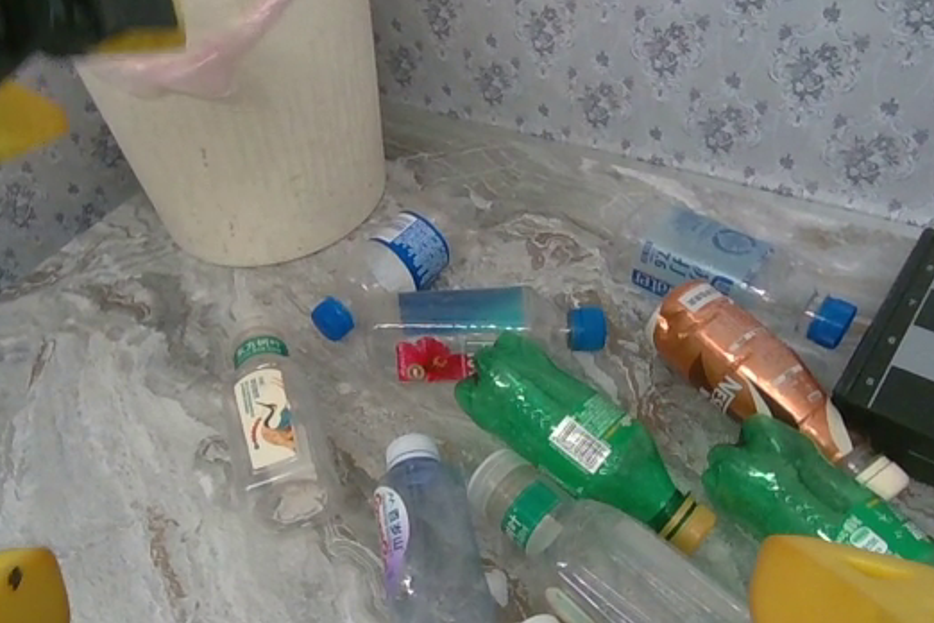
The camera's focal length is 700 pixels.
[request] In the camera image, if the gripper moves a little to the right, is it moving toward or away from the copper-coloured bottle near column 739, row 362?
[reply] toward
[request] In standard pixel coordinates, does the plastic bottles near column 569, row 428 have a larger x-coordinate than the copper-coloured bottle near column 739, row 362?
[reply] no
[request] On a round trip from its current spot to the plastic bottles near column 569, row 428 and back, does the gripper's return leg head left in the camera view?
[reply] yes
